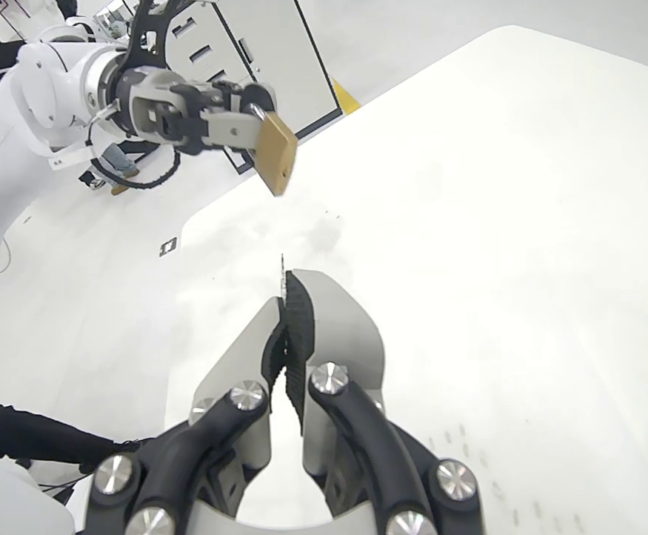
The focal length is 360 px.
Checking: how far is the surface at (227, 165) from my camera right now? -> Close to 247.0 centimeters.
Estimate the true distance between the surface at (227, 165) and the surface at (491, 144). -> 230.0 centimeters or so.
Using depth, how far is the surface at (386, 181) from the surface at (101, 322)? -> roughly 198.7 centimeters
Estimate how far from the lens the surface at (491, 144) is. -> Somewhere near 40.6 centimeters.
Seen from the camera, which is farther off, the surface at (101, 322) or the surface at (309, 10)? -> The surface at (309, 10) is the more distant one.
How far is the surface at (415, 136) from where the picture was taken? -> Its depth is about 47.9 centimeters.
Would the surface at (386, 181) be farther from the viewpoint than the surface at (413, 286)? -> Yes.
